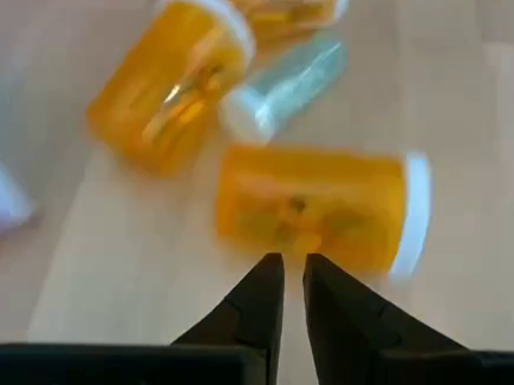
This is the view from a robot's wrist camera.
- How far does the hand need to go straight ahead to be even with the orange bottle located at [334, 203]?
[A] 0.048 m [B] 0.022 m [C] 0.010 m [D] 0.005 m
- [B]
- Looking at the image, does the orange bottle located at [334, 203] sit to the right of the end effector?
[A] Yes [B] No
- [A]
